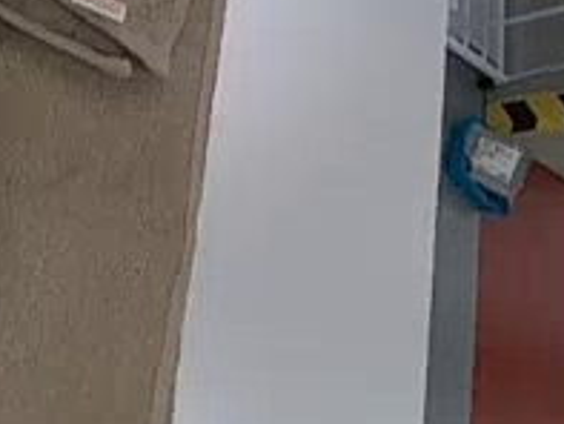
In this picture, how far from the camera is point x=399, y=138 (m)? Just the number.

0.50

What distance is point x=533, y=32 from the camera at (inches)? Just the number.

87

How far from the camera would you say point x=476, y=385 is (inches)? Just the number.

86

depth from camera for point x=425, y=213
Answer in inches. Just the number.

21

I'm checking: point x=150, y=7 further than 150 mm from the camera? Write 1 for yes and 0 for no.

1

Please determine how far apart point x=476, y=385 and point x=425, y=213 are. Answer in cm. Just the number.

184

